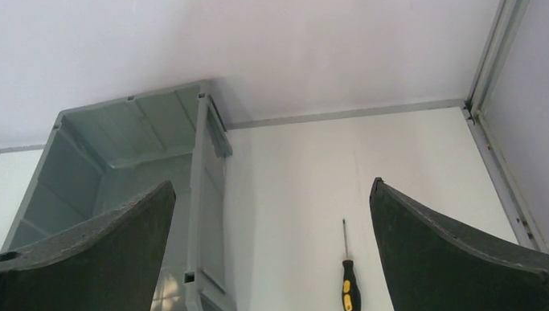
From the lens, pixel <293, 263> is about 55.9 cm away.
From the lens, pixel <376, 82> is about 68.8 cm away.
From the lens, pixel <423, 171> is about 61.7 cm away.
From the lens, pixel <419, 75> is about 67.4 cm away.
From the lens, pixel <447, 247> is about 8.3 cm away.
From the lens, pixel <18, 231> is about 49.8 cm away.
